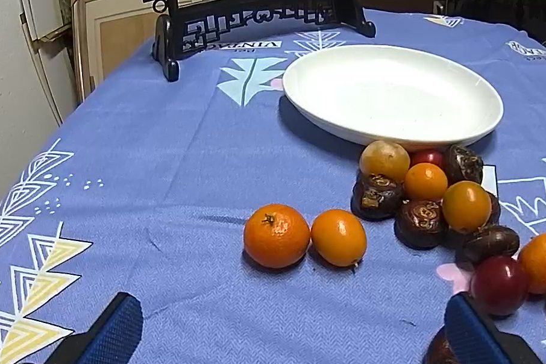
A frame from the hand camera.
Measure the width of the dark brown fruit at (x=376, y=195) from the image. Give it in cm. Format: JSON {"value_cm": 4}
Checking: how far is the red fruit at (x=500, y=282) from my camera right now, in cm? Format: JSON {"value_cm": 20}
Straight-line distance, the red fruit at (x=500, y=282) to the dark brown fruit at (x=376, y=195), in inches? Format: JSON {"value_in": 5}
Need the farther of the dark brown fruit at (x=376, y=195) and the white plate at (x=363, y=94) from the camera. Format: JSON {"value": "white plate"}
